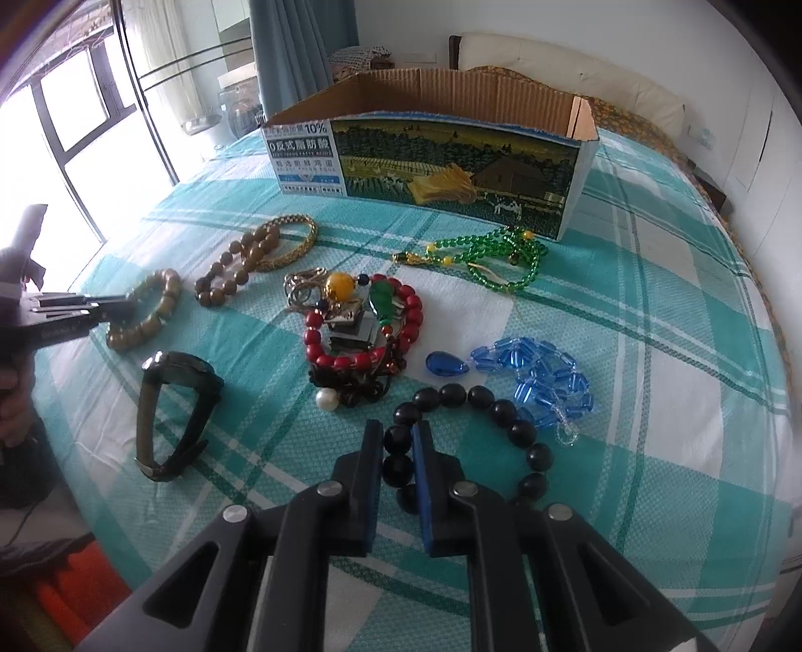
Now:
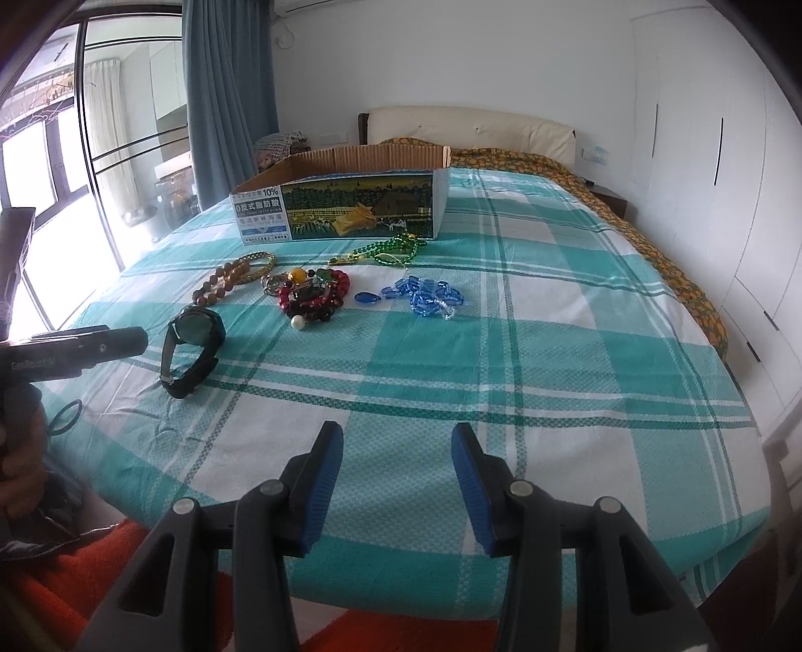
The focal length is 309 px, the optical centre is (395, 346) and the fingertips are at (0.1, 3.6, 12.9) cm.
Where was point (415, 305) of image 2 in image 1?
[521, 405]
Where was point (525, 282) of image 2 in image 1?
[667, 370]
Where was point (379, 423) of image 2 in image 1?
[418, 615]
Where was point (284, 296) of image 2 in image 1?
[314, 331]
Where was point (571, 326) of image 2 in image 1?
[698, 474]
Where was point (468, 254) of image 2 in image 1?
[603, 287]
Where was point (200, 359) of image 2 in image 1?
[183, 442]
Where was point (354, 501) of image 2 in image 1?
out of view
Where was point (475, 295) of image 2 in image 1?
[607, 391]
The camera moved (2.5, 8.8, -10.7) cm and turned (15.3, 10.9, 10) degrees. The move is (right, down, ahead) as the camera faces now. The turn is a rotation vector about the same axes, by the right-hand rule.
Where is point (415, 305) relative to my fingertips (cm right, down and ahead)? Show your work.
In image 1: (521, 405)
Lens distortion: small
With the camera's turn undone = (521, 405) rotated by (-15.3, -10.9, -10) degrees = (479, 471)
Parallax in y = 471 − 305 = 166 px
Pixels from centre = 471 − 346 = 125 px
Depth = (focal length × move down − pixels from centre × move ahead) ÷ parallax = (309 × 8.8 − 125 × (-10.7)) ÷ 166 = (2719.2 − (-1337.5)) ÷ 166 = 4056.7 ÷ 166 = 24.4 cm
Right of the camera = (x − centre x) × depth ÷ focal length = (415 − 395) × 24.4 ÷ 309 = 1.6 cm
Down from the camera = (y − centre y) × depth ÷ focal length = (305 − 346) × 24.4 ÷ 309 = -3.2 cm
Offset = (right, down, depth) − fingertips = (1.6, -3.2, 24.4) − (0.1, 3.6, 12.9) = (1.5, -6.8, 11.5) cm
If I closed now, would that point be between the fingertips? no
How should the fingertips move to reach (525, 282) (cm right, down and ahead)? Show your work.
In image 1: (667, 370)
Lens distortion: significant, but it mostly cancels in the depth
With the camera's turn undone = (667, 370) rotated by (-15.3, -10.9, -10) degrees = (591, 408)
Parallax in y = 408 − 282 = 126 px
Pixels from centre = 408 − 346 = 62 px
Depth = (focal length × move down − pixels from centre × move ahead) ÷ parallax = (309 × 8.8 − 62 × (-10.7)) ÷ 126 = (2719.2 − (-663.4)) ÷ 126 = 3382.6 ÷ 126 = 26.8 cm
Right of the camera ≈ 12.2 cm
Down from the camera ≈ -6.1 cm
Offset = (right, down, depth) − fingertips = (12.2, -6.1, 26.8) − (0.1, 3.6, 12.9) = (12.1, -9.7, 13.9) cm
If I closed now, would that point be between the fingertips? no
